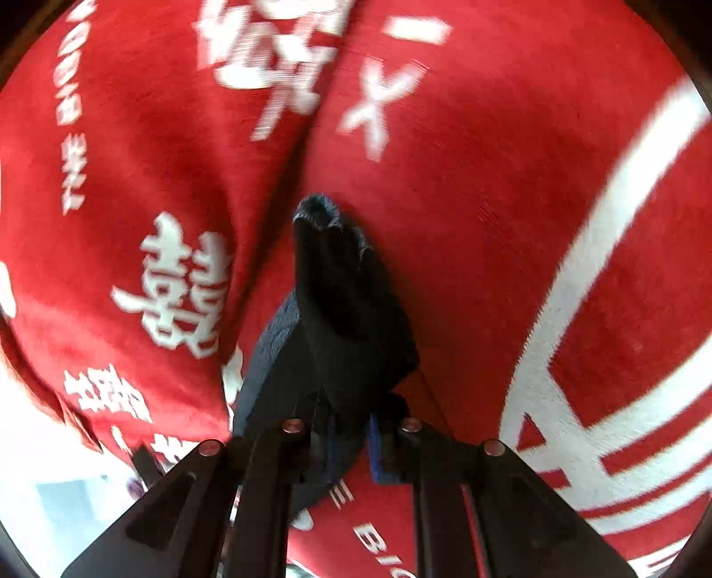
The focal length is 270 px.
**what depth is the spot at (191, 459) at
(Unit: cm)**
The depth is 5.8cm.

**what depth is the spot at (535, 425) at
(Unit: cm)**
The depth is 10.0cm.

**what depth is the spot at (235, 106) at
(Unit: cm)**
The depth is 16.7cm.

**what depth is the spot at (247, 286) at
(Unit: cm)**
The depth is 31.0cm.

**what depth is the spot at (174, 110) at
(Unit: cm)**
The depth is 16.5cm.

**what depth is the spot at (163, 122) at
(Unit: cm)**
The depth is 16.8cm.

